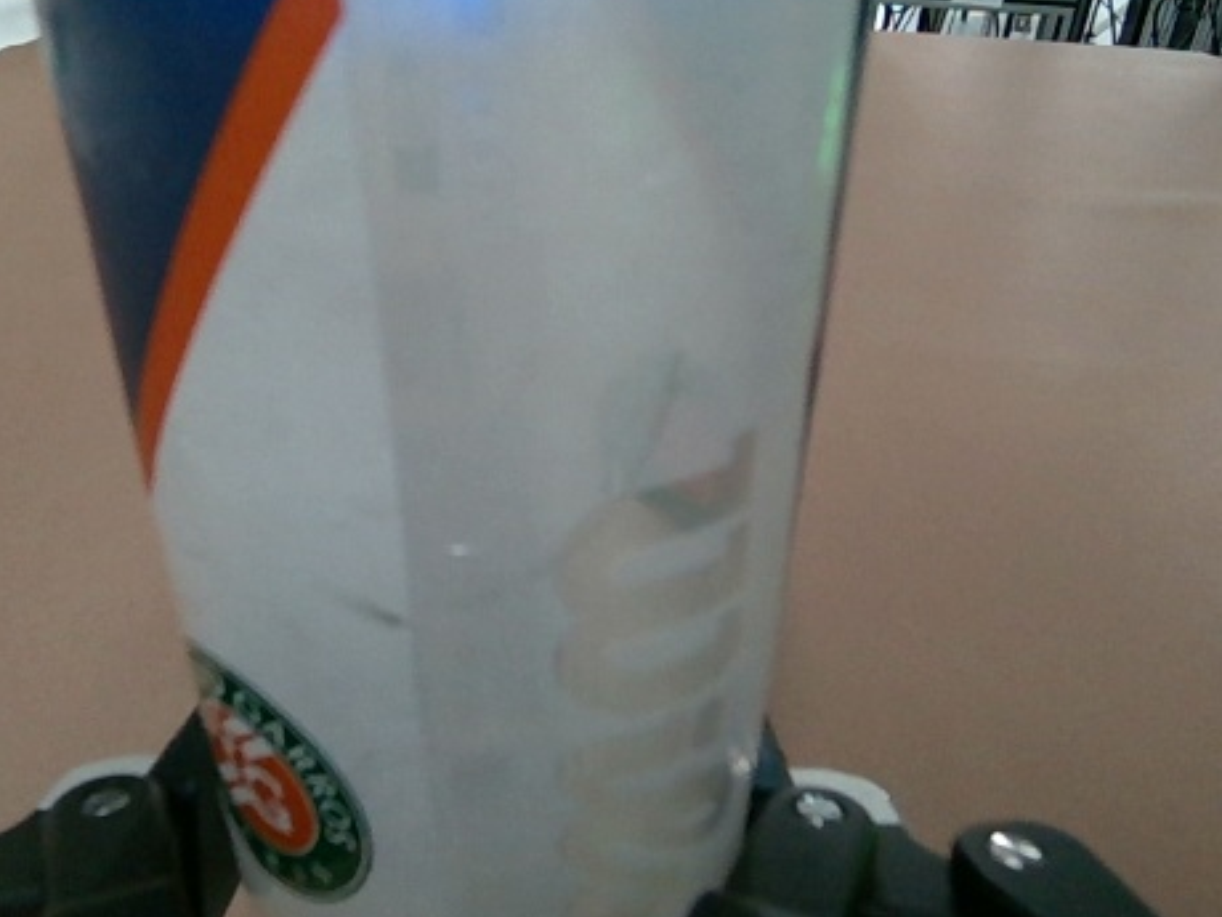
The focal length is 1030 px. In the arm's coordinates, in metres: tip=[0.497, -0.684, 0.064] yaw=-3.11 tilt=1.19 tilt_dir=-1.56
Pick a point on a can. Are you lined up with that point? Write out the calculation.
Can: at (495, 291)
Spot straight below the gripper: below the picture
Error right in the picture ≈ 0.002 m
Error up in the picture ≈ -0.046 m (measured parallel to the ground, though from here the point appears above the landing spot)
Picture right, in the arm's axes = (cos(yaw), sin(yaw)) = (cos(-3.11), sin(-3.11)) = (-1.000, -0.032)
Picture up, in the arm's axes = (-sin(yaw), cos(yaw)) = (0.032, -1.000)
Move = error right × picture right + error up × picture up = 0.002 × (-1.000, -0.032) + (-0.046) × (0.032, -1.000) = (-0.003, 0.046) m
New position = tip + move = (0.497, -0.684) + (-0.003, 0.046) = (0.494, -0.638) m
Length of the move = √((-0.003)² + 0.046²) = 0.046 m
Lined up (within 0.02 m)? 0.046 ≥ 0.02, so no
